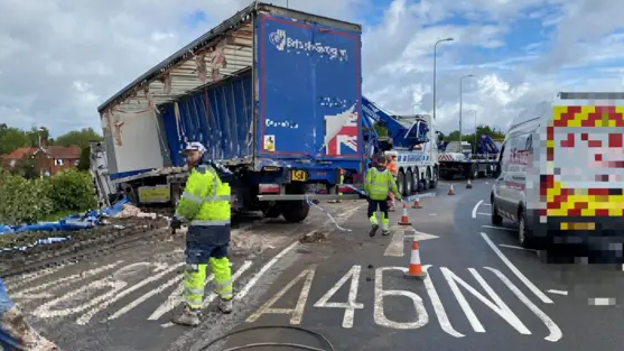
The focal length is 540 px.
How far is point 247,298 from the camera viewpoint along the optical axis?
19.4ft

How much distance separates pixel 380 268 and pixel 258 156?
317 centimetres

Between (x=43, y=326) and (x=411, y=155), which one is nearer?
(x=43, y=326)

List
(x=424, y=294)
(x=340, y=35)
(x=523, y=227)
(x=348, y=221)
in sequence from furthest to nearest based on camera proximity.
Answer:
1. (x=348, y=221)
2. (x=340, y=35)
3. (x=523, y=227)
4. (x=424, y=294)

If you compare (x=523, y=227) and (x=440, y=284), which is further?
(x=523, y=227)

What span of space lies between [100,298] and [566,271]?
578 cm

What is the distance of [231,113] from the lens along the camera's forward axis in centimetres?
1269

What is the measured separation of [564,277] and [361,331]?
3.46 m

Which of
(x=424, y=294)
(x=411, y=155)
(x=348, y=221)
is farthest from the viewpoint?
(x=411, y=155)

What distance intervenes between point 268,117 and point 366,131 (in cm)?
613

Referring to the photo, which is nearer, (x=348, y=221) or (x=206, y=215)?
(x=206, y=215)

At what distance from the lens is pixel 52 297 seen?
6037mm

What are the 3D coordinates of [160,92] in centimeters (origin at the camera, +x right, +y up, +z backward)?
(-395, 217, -1428)

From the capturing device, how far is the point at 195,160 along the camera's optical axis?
5420mm

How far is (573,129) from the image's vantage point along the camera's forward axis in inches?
276

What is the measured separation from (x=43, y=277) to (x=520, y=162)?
23.1 feet

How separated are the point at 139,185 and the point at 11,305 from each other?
11411 millimetres

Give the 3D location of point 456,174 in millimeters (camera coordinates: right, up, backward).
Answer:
(9555, 75, -35573)

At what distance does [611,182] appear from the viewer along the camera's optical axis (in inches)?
265

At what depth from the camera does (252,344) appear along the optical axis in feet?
14.7

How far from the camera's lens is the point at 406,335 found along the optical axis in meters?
4.69

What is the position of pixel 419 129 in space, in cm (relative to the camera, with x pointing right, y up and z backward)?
(447, 191, -2236)

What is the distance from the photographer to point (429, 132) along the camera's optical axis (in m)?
23.7
